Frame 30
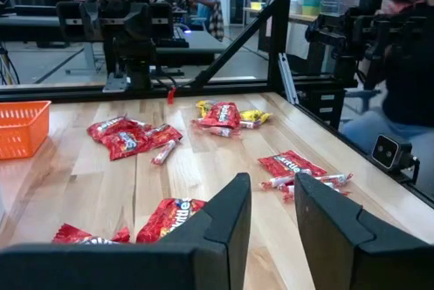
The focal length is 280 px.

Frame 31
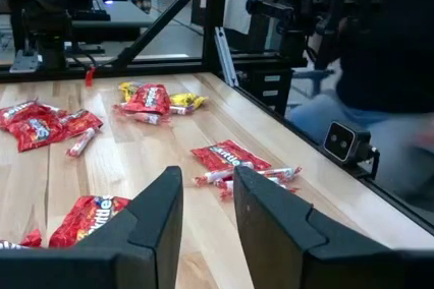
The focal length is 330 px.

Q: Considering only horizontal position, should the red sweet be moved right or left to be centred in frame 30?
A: Right
